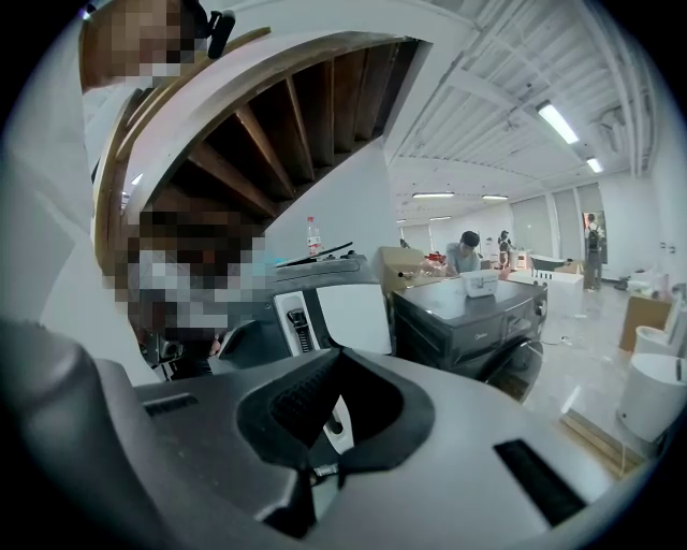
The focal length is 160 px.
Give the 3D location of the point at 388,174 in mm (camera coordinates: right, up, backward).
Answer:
(538, 1184, -1758)

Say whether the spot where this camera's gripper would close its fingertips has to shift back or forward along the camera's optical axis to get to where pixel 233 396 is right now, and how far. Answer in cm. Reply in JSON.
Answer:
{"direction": "back", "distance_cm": 6.5}

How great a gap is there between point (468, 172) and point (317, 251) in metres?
4.119

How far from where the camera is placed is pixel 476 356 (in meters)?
0.389

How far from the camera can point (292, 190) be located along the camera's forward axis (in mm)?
1502

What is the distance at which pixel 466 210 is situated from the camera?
4.366 metres

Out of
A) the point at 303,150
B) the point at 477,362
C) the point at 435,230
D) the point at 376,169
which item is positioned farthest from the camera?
the point at 435,230

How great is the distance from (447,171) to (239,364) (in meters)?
4.213

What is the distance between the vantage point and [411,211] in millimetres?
4514

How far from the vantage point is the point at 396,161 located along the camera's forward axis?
244.3 centimetres

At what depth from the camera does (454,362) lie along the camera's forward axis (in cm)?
39.4

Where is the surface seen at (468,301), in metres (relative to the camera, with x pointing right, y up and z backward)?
(0.483, -0.114, -0.531)

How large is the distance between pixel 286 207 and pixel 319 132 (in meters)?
0.817

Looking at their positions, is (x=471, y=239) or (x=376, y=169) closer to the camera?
(x=471, y=239)

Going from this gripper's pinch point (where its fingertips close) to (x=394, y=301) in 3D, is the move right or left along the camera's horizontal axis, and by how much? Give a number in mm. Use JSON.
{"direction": "right", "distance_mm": 290}

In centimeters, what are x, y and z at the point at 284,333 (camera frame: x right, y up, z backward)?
(-15.9, -16.7, -40.8)

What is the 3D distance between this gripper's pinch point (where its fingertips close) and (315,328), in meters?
0.351

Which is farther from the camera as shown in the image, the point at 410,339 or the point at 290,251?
the point at 290,251

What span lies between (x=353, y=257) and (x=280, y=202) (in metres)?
1.351

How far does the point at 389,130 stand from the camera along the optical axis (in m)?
1.441

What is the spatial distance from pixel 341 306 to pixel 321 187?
5.211 ft

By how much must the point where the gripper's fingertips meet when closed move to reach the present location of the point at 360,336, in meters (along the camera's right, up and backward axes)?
(0.059, -0.153, -0.385)

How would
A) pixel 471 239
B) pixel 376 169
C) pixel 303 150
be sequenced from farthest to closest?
pixel 376 169 → pixel 471 239 → pixel 303 150

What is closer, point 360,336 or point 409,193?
point 360,336

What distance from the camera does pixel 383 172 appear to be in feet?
5.732

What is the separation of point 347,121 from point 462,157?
2581mm

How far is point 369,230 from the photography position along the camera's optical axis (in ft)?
5.864
